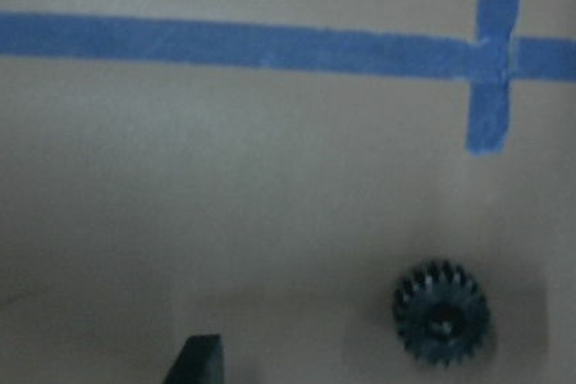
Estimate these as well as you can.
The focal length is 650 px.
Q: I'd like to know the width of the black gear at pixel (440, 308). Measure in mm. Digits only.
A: 22
